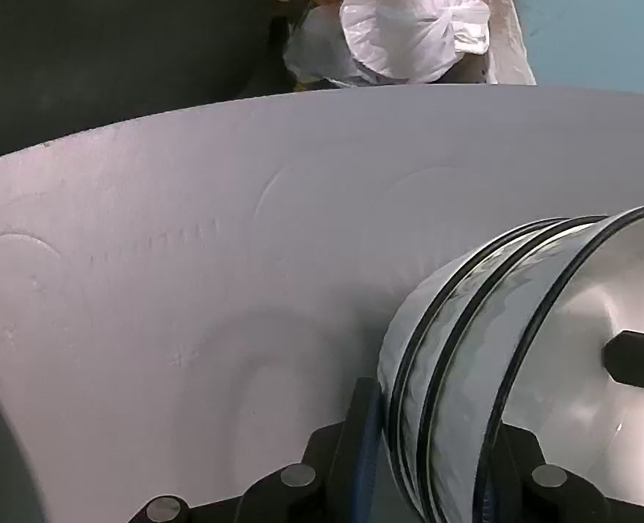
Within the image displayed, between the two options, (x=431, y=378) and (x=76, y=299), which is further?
(x=76, y=299)

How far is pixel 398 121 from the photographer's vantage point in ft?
0.542

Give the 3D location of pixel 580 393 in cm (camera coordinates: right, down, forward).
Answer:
(8.3, 4.4, 12.3)

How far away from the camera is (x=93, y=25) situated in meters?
0.350

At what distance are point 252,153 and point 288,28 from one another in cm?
53.8

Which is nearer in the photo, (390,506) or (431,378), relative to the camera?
(431,378)

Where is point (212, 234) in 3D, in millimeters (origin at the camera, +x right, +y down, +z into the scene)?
(-39, -9, 155)

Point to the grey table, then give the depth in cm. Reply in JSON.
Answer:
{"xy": [166, 258], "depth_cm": 15.2}

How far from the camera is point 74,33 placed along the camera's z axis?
347mm

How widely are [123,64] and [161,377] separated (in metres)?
0.328

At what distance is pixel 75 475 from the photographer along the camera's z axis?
14.5 centimetres

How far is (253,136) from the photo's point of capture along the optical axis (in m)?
0.157

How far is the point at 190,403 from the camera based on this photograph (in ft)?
0.503

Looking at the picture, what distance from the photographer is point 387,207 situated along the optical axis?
16.5 cm

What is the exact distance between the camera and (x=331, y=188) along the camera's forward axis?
161 millimetres

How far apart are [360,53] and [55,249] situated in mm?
515

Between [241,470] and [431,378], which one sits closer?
[431,378]

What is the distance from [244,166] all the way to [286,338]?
6.3 centimetres
